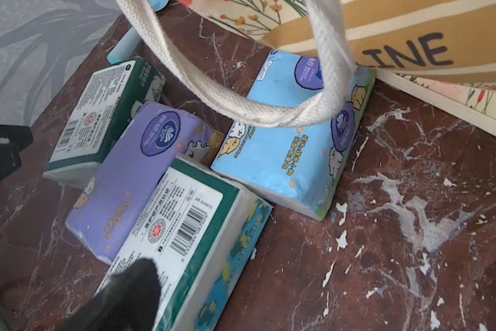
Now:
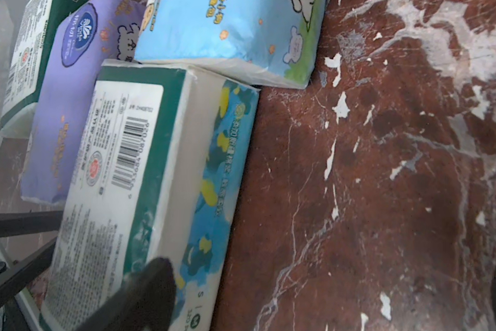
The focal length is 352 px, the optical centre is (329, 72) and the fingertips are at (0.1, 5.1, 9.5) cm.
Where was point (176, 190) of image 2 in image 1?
[210, 265]
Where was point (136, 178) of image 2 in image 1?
[190, 249]
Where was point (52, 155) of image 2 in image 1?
[115, 208]
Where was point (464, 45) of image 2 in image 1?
[422, 226]
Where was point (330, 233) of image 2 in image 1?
[320, 325]
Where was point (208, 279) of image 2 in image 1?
out of view
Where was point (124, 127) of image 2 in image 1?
[188, 211]
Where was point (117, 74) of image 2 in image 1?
[188, 170]
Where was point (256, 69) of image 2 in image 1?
[300, 205]
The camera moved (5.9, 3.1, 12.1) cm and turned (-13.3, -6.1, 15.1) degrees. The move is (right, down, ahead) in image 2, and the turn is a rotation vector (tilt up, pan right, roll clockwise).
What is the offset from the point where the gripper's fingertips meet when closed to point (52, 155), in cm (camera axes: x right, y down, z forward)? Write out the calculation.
In image 1: (115, 208)
Lens distortion: small
Corrected for the turn = (115, 208) rotated by (13.3, 6.1, -15.1) degrees = (203, 156)
Shift in x = 203 - 52 = 151 px
Pixels from centre = 203 - 329 = -126 px
Depth = (focal length * move right - pixels from centre * move ahead) / shift = (352 * 5.9 - (-126) * 12.1) / 151 = (2076.8 - (-1524.6)) / 151 = 3601.4 / 151 = 23.9 cm
Right of the camera ~ -18.8 cm
Down from the camera ~ 5.2 cm
From the fingertips = (right, down, depth) - fingertips = (-18.8, 5.2, 23.9) - (0.1, 5.1, 9.5) = (-18.9, 0.1, 14.4) cm
Between the fingers? no
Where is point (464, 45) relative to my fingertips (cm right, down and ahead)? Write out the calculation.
In image 1: (422, 226)
Lens distortion: small, but non-square pixels can throw off triangulation
Estimated depth ~ 14.9 cm
Right of the camera = (x - centre x) * depth / focal length = (464 - 329) * 14.9 / 352 = 5.7 cm
Down from the camera = (y - centre y) * depth / focal length = (45 - 72) * 14.9 / 352 = -1.1 cm
From the fingertips = (right, down, depth) - fingertips = (5.7, -1.1, 14.9) - (0.1, 5.1, 9.5) = (5.6, -6.2, 5.4) cm
Between the fingers? no
